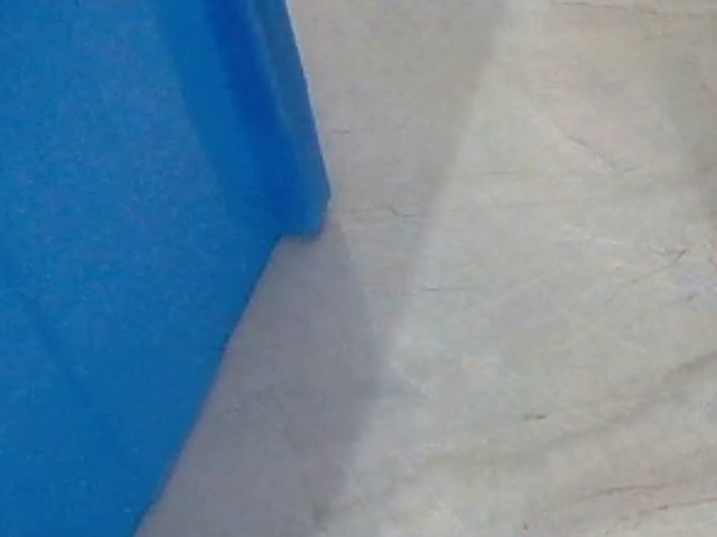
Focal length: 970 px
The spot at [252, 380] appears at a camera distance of 226 mm.
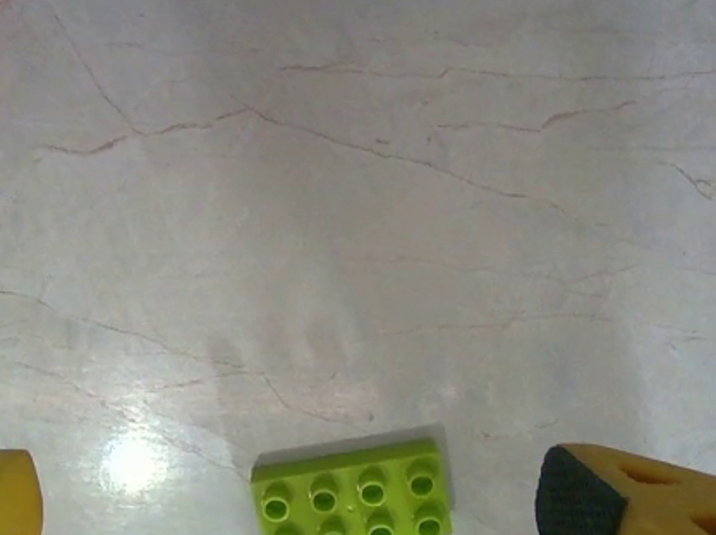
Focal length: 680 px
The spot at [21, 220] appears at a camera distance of 206 mm.
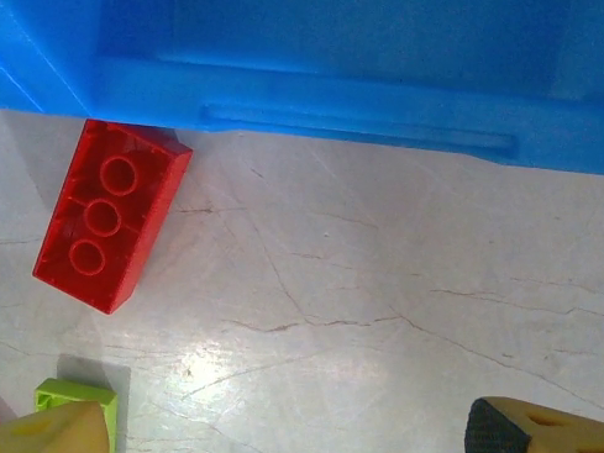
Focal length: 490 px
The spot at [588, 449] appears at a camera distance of 71 mm.
